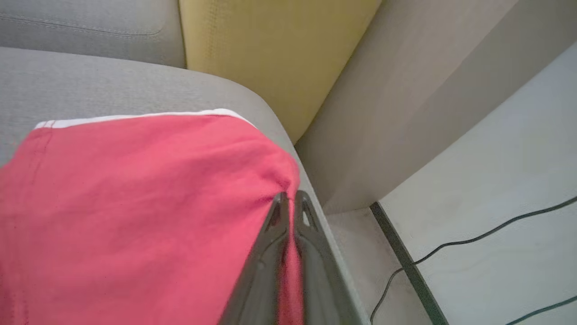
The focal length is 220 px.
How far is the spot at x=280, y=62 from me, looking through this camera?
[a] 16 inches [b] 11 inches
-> a
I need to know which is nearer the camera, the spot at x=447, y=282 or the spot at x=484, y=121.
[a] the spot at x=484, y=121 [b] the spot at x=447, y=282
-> a
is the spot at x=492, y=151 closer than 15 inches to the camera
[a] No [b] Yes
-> a
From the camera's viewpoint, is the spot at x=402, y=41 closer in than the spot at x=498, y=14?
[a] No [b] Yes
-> a
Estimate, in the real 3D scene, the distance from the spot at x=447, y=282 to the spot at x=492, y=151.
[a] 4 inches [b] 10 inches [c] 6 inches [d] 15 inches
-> d
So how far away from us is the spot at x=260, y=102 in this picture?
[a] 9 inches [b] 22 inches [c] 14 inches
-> c
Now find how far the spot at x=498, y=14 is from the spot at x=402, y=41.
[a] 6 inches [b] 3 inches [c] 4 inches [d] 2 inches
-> a
